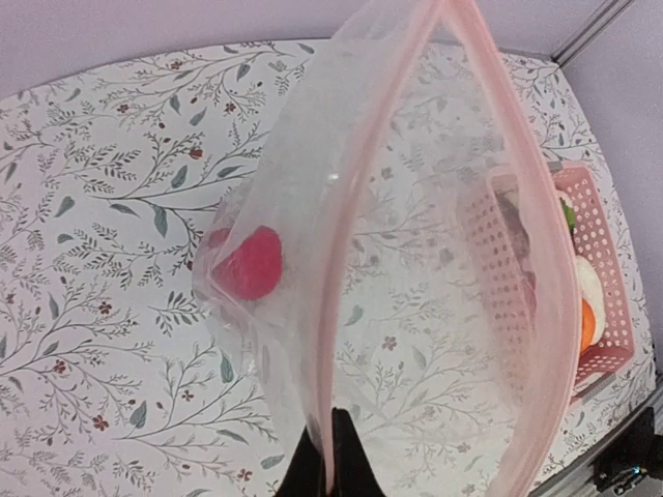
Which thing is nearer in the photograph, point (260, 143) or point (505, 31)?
point (260, 143)

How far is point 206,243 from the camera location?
35.6 centimetres

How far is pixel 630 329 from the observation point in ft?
1.163

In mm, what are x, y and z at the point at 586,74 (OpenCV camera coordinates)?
(554, -364, 555)

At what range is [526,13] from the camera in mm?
472

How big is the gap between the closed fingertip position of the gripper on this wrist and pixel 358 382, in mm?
284

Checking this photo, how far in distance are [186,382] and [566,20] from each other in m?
0.861

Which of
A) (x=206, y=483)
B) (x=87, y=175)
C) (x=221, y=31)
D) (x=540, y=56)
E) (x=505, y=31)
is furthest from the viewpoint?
(x=540, y=56)

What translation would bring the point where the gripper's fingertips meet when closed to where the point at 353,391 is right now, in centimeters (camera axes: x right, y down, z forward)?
(2.7, 10.6, 26.1)

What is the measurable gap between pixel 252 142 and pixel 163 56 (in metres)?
0.197

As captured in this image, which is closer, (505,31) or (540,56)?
(505,31)

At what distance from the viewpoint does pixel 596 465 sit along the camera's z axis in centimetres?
37.7

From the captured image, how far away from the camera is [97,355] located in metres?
0.307

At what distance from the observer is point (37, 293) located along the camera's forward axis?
0.305 m

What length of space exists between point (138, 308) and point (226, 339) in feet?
0.328

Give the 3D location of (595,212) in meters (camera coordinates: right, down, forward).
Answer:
(0.374, -0.044, 0.397)

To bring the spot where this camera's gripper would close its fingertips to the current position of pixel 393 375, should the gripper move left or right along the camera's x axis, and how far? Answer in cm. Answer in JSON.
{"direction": "right", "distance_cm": 7.1}

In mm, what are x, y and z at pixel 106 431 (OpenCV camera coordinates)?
(-236, 199, 288)

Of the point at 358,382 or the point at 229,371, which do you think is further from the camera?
the point at 358,382

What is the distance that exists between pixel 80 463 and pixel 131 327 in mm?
176

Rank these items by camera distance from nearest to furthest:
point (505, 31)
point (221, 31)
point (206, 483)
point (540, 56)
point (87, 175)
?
point (206, 483), point (87, 175), point (221, 31), point (505, 31), point (540, 56)

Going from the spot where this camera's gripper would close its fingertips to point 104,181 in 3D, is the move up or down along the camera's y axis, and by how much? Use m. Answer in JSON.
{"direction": "up", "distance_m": 0.124}

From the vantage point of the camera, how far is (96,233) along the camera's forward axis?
0.337 meters

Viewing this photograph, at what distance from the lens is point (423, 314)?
1.277 ft

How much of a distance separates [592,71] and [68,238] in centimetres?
94.9

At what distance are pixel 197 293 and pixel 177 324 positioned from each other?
0.127 ft

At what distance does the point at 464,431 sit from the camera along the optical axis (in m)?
0.362
